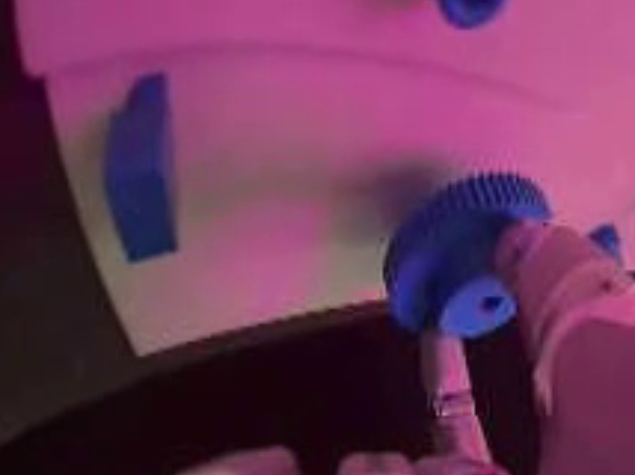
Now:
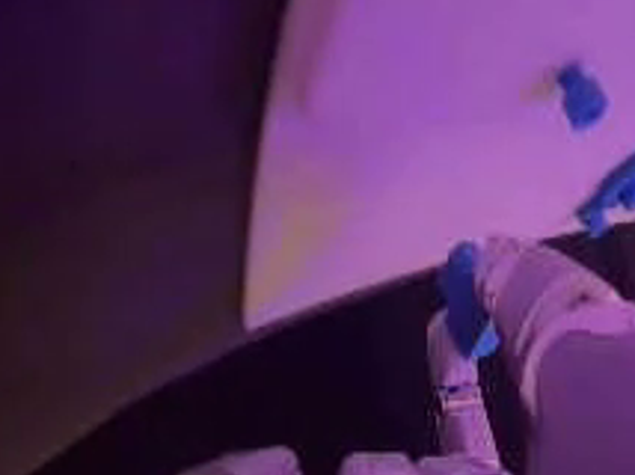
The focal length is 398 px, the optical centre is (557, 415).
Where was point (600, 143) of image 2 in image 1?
[591, 138]
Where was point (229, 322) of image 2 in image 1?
[119, 348]
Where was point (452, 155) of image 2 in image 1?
[330, 131]
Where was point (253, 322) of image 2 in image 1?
[144, 349]
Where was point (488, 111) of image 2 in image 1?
[318, 32]
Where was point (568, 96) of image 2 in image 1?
out of view
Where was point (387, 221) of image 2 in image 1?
[272, 231]
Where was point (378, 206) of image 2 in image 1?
[244, 208]
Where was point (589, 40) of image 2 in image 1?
out of view
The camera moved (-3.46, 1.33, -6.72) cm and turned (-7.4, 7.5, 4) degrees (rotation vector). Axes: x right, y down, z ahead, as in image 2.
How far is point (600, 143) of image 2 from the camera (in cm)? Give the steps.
In image 1: (591, 138)
Lens distortion: too large to triangulate
Estimated depth ≈ 19.7 cm
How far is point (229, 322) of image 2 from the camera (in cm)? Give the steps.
In image 1: (119, 348)
Lens distortion: too large to triangulate
Estimated depth ≈ 13.9 cm
